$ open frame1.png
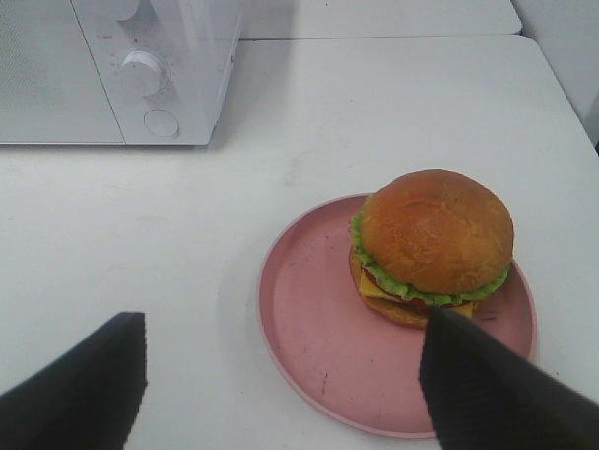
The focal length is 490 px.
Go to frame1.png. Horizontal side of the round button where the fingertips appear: right
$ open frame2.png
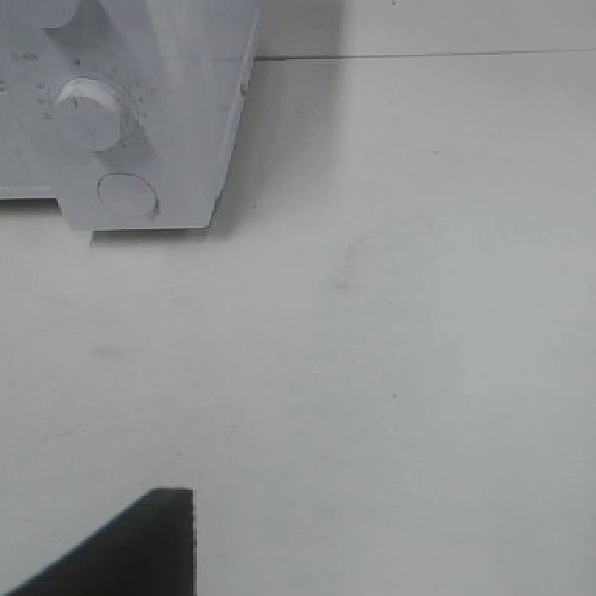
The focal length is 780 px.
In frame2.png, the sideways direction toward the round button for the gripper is left.
